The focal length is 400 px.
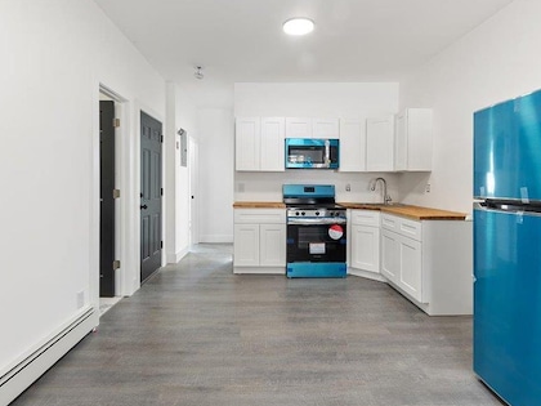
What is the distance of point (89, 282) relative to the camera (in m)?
3.21

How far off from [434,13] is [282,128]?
2.49 m

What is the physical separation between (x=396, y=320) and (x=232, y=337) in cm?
141

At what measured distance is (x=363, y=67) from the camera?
15.6ft

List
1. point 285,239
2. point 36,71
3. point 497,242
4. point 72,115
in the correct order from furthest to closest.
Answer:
point 285,239 → point 72,115 → point 36,71 → point 497,242

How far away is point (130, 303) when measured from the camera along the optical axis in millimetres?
3994

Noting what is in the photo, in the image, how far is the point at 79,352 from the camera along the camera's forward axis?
2.90 metres

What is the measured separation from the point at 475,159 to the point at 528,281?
0.77 m

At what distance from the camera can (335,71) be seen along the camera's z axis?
16.3 feet

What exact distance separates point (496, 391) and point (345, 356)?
932mm

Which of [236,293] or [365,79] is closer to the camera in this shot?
[236,293]

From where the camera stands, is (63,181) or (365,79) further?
(365,79)

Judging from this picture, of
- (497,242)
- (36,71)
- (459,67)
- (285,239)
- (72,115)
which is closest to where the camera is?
(497,242)

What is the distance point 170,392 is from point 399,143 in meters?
3.81

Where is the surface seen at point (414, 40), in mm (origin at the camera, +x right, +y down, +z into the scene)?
(1457, -1643, 3850)

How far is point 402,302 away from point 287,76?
10.4 ft

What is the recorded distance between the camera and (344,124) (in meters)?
5.29

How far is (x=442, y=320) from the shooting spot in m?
3.43

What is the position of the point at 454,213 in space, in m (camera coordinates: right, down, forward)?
(1.79, 0.10, 3.74)

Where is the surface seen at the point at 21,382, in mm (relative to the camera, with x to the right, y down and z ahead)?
(-1358, 977, 2323)

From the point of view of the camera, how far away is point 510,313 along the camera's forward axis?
1.99m

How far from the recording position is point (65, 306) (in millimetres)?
2849

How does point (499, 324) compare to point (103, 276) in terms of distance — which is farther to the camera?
point (103, 276)
